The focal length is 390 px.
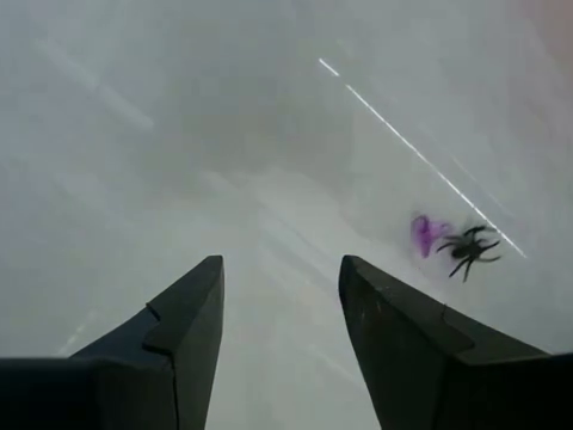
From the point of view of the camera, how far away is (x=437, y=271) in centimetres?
23.1

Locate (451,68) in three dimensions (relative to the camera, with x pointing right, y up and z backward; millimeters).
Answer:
(80, 71, -196)

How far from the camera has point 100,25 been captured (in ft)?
0.566

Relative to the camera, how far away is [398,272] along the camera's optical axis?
0.229 m

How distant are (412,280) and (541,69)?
0.124m

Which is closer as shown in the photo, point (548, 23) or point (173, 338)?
point (173, 338)

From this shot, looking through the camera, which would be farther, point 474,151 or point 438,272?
point 438,272

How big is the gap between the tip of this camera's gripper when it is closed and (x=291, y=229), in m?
0.105

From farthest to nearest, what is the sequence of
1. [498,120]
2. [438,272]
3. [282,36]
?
[438,272] > [498,120] > [282,36]

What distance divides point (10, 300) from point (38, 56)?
5.33 inches

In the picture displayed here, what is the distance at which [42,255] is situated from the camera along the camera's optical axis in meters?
0.204

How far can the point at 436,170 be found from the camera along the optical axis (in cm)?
21.2

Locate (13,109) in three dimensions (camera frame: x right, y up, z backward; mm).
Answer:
(-133, 52, -179)

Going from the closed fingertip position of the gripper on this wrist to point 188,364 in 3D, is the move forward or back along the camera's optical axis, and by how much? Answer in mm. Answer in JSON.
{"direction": "back", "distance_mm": 46}

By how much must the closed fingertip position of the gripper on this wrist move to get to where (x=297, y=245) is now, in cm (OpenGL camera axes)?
(0.4, 0.2, -10.8)

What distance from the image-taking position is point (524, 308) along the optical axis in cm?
24.5

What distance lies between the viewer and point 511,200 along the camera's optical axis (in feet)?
0.727

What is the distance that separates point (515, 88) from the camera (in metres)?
0.202

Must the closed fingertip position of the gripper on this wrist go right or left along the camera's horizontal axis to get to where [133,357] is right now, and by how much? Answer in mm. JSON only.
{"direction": "left", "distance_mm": 24}

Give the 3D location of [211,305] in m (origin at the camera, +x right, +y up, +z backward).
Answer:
(-0.016, -0.019, -0.082)

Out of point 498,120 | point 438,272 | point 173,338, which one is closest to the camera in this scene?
point 173,338

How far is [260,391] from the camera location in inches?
9.72

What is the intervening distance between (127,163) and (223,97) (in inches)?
2.33

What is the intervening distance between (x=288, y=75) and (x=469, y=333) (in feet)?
0.495

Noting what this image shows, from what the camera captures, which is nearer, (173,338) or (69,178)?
(173,338)

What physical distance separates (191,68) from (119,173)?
0.064 meters

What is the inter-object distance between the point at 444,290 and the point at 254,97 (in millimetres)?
154
